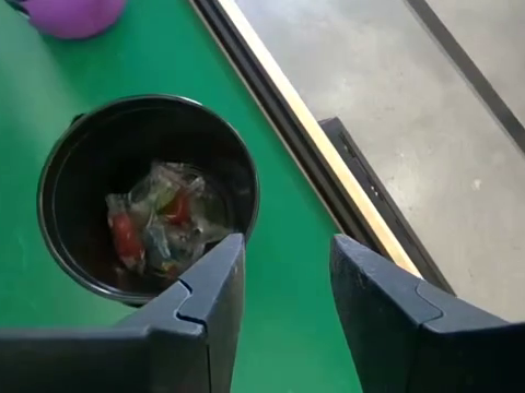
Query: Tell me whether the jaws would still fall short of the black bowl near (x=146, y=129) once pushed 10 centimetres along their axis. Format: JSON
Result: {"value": true}
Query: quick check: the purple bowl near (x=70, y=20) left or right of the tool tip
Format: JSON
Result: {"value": "left"}
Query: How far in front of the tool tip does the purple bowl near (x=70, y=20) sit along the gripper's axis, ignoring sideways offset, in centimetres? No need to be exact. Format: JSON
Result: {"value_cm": 29}
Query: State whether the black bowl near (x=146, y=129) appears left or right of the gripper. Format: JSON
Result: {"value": "left"}
